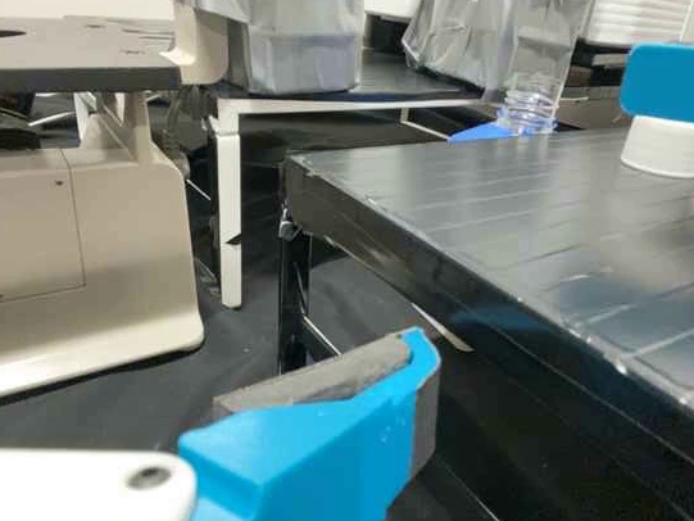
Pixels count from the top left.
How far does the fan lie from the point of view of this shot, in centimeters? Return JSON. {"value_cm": null}
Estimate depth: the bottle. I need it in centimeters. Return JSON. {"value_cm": 35.3}
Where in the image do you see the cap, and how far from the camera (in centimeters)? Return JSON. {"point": [668, 144], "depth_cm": 26.9}
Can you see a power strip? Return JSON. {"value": false}
